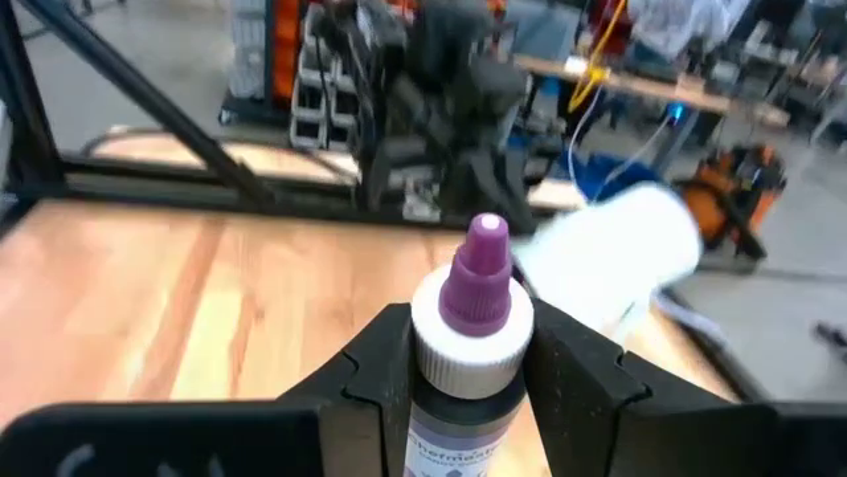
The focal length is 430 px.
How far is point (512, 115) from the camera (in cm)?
33.2
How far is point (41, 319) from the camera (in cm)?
34.0
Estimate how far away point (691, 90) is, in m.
2.348
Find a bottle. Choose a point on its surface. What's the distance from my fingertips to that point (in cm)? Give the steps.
Where the fingertips would meet: pixel (466, 313), depth ≈ 10.9 cm
Bottle: pixel (471, 305), depth ≈ 8.3 cm
Forward = object depth - fingertip depth = 8.3 - 10.9 = -2.6 cm
Right of the fingertips ≈ -0.2 cm
Down from the fingertips ≈ -0.6 cm
Distance = √(forward² + right² + down²) = √((-2.6)² + (-0.2)² + (-0.6)²) = 2.7 cm
